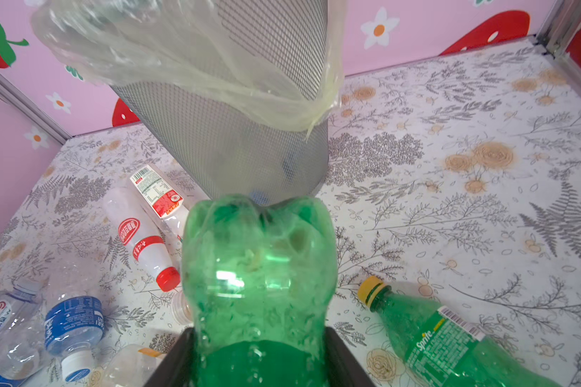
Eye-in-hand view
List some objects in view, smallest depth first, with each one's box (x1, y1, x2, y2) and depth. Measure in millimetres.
mesh trash bin: [33, 0, 344, 205]; 176 mm
clear plastic bottle: [44, 255, 104, 382]; 311 mm
clear plastic bottle: [171, 291, 193, 325]; 320 mm
clear plastic bottle: [130, 164, 189, 241]; 361 mm
white bottle with red cap: [104, 187, 180, 291]; 367 mm

